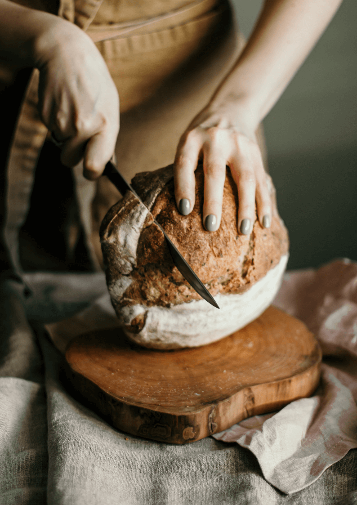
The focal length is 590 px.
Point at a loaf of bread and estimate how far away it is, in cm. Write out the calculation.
Pixel: (205, 252)
Edges: (102, 247), (279, 282)
Apparent size = sqrt((279 - 102)**2 + (282 - 247)**2) = 180 px
Physical size ~ 21.1 cm
Depth = focal length * physical size / apparent size = 590 * 21.1 / 180 = 69.2 cm
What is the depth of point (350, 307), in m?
0.849
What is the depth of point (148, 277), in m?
0.681
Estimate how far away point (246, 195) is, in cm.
68.1
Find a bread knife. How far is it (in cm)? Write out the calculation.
Pixel: (171, 245)
Edges: (106, 163), (217, 308)
Apparent size = sqrt((217 - 106)**2 + (308 - 163)**2) = 183 px
Physical size ~ 20.2 cm
Depth = focal length * physical size / apparent size = 590 * 20.2 / 183 = 65.1 cm
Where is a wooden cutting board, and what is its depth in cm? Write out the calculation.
Pixel: (195, 377)
Edges: (76, 389), (320, 363)
Apparent size = sqrt((320 - 76)**2 + (389 - 363)**2) = 245 px
Physical size ~ 28.5 cm
Depth = focal length * physical size / apparent size = 590 * 28.5 / 245 = 68.6 cm
